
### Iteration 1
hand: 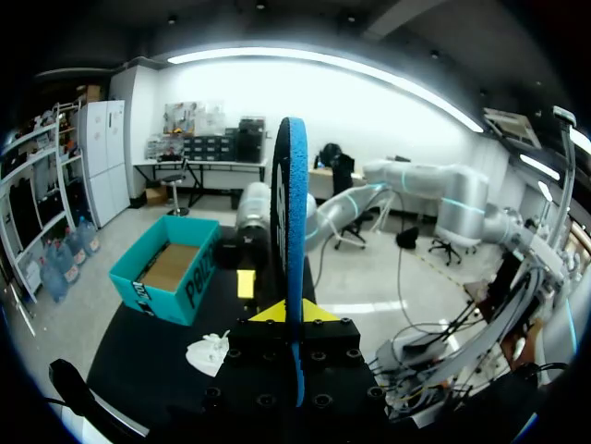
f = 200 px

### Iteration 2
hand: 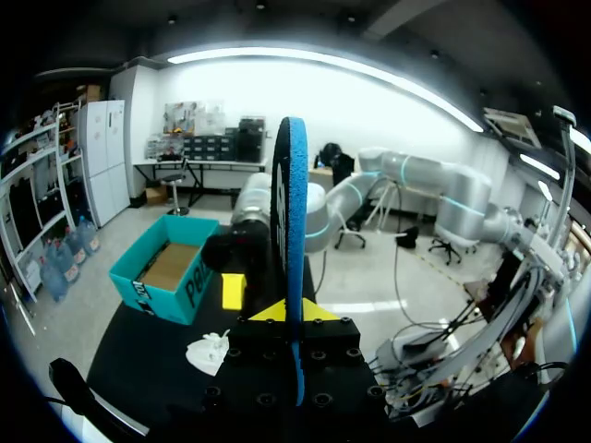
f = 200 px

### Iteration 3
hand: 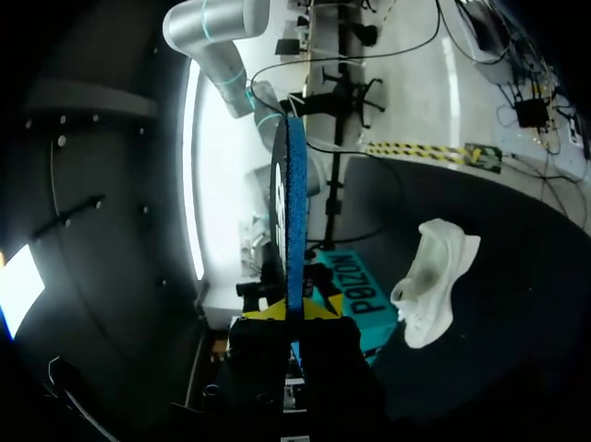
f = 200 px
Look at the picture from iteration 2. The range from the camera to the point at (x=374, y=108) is two hundred sixty-six centimetres.

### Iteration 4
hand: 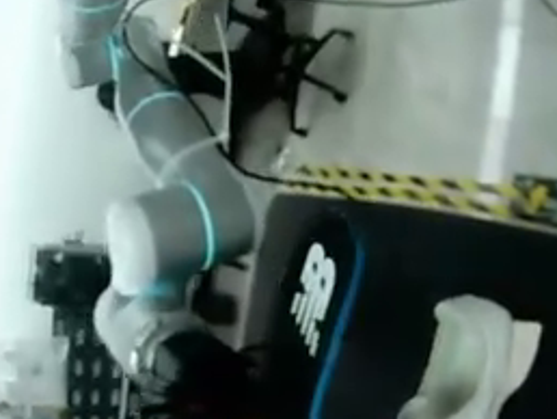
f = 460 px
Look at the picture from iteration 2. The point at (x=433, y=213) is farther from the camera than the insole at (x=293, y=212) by three hundred fifty-three centimetres.
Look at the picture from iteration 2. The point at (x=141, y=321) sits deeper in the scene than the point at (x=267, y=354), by thirty-six centimetres.

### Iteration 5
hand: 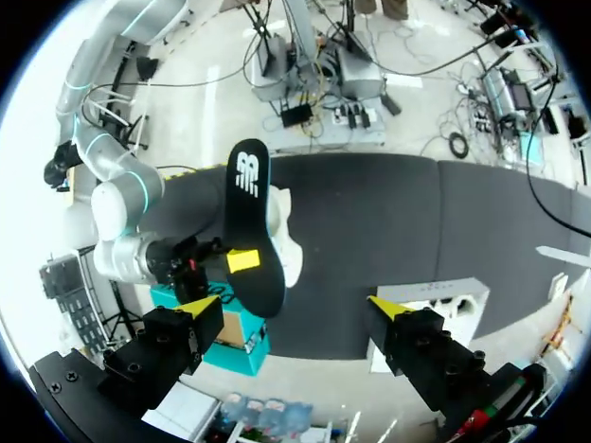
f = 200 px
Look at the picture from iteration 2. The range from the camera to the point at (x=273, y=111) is two hundred sixty-seven centimetres.
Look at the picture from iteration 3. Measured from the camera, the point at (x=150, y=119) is one hundred ninety-five centimetres away.
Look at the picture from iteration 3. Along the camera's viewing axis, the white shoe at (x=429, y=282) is twenty-six centimetres out.
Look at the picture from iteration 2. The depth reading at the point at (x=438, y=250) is two hundred sixty-two centimetres.
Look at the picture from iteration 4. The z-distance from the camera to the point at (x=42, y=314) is two hundred ninety-one centimetres.
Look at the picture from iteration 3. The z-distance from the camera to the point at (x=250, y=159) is two hundred ninety-eight centimetres.
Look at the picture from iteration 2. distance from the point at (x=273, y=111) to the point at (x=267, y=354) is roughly three hundred twenty-two centimetres
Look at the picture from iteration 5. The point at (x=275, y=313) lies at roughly twenty-eight centimetres from the camera.
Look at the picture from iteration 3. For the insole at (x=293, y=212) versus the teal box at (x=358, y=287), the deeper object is the teal box.
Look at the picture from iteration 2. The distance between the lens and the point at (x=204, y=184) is three hundred twenty centimetres.
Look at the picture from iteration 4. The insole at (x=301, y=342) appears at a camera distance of twenty-six centimetres.
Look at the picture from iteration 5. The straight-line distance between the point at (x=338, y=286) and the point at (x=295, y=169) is thirty-six centimetres.
